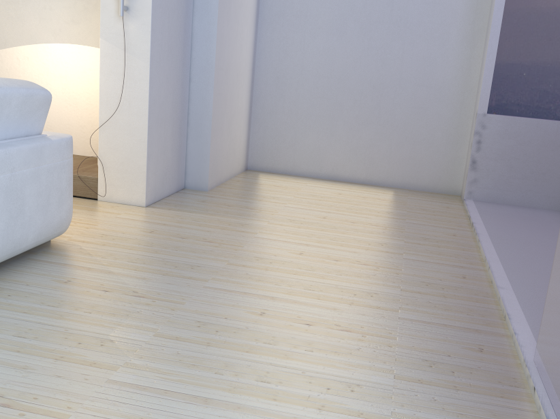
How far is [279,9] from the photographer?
5.51 m

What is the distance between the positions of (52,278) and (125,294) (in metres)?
0.37

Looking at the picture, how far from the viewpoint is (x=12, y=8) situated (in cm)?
479

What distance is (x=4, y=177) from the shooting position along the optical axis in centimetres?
263

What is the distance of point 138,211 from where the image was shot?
401 centimetres

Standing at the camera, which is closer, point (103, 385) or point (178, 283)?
point (103, 385)

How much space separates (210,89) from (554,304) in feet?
10.5

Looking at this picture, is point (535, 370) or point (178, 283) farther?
point (178, 283)

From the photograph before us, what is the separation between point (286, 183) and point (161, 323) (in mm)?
3087

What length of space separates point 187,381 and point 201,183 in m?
2.92

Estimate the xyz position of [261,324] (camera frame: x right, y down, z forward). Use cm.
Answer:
(-7, 47, 244)

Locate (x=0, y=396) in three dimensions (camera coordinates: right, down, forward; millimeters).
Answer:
(-827, 555, 1805)

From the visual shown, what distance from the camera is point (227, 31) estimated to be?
186 inches

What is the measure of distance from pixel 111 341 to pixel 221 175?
2.98 meters

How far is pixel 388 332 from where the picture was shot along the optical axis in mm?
2469

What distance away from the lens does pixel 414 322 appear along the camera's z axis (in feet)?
8.50

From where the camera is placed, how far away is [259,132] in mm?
5794

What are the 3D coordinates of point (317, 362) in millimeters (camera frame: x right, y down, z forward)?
(136, 551, 2163)

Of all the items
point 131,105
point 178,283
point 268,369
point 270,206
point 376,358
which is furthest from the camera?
point 270,206

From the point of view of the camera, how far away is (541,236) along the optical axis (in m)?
4.12

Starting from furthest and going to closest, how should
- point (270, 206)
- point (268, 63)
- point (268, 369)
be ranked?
1. point (268, 63)
2. point (270, 206)
3. point (268, 369)

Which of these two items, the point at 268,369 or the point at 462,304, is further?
the point at 462,304

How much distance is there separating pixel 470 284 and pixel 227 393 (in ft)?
5.53
